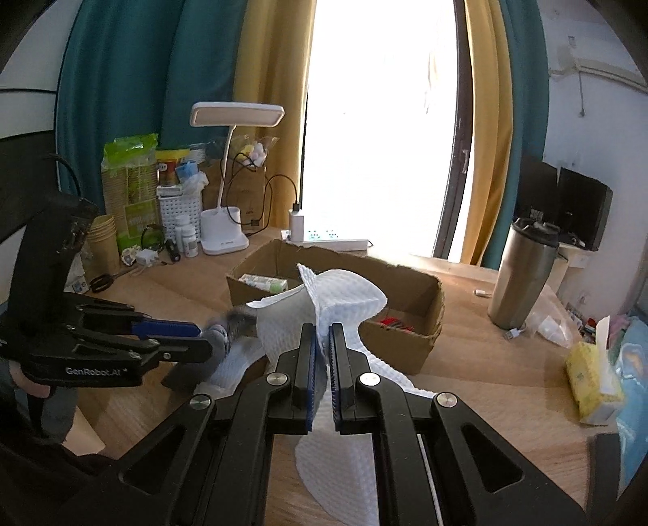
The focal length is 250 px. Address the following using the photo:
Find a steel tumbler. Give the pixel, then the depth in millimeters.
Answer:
(527, 279), 259 millimeters

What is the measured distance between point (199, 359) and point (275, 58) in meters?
0.75

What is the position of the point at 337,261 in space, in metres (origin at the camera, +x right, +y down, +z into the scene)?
(0.026, -0.005, 0.363)

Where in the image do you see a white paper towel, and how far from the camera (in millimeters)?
[340, 300], 123 millimeters

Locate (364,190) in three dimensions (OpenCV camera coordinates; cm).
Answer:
(23.8, -39.6, 127.7)

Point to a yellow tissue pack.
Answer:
(591,376)

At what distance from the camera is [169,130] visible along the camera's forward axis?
0.57 meters

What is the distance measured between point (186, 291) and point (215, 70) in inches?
25.90

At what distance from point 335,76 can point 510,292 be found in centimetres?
128.2

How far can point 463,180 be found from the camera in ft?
3.48

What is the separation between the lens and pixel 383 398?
0.07 meters

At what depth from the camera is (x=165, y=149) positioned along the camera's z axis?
42.7 cm

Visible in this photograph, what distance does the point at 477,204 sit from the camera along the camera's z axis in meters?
0.82

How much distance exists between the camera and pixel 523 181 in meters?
1.07

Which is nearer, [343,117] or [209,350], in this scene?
[209,350]

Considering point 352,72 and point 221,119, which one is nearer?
point 221,119

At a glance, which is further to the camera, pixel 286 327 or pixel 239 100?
pixel 239 100

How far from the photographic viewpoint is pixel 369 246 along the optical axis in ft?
1.87

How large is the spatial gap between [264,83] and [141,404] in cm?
75.6

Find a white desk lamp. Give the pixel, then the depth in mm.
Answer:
[225,233], 515 mm

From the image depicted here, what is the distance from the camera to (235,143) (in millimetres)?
528
